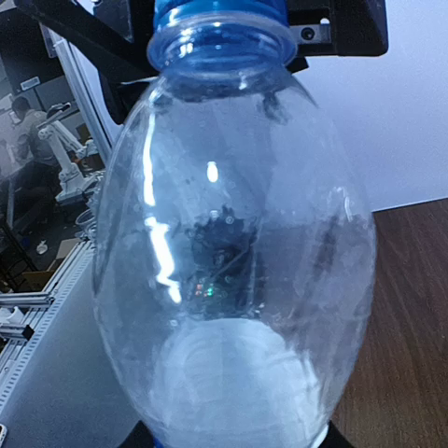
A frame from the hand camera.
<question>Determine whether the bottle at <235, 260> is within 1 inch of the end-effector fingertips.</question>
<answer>No.</answer>
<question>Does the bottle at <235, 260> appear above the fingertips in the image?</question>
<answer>Yes.</answer>
